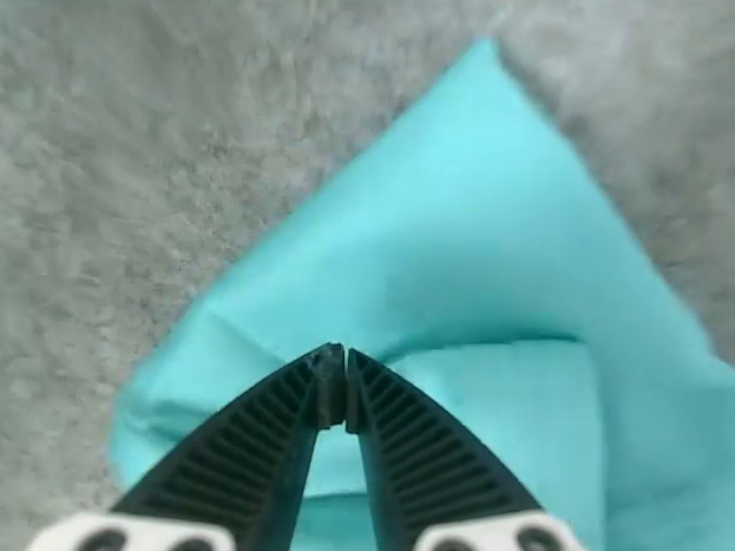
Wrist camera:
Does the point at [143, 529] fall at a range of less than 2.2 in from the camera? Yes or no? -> No.
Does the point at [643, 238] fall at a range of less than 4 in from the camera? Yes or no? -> No.
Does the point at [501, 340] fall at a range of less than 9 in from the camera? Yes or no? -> Yes.
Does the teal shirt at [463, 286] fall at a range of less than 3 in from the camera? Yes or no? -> No.
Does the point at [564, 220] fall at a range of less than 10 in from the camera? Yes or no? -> Yes.
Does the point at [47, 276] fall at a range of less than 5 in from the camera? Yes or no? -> No.
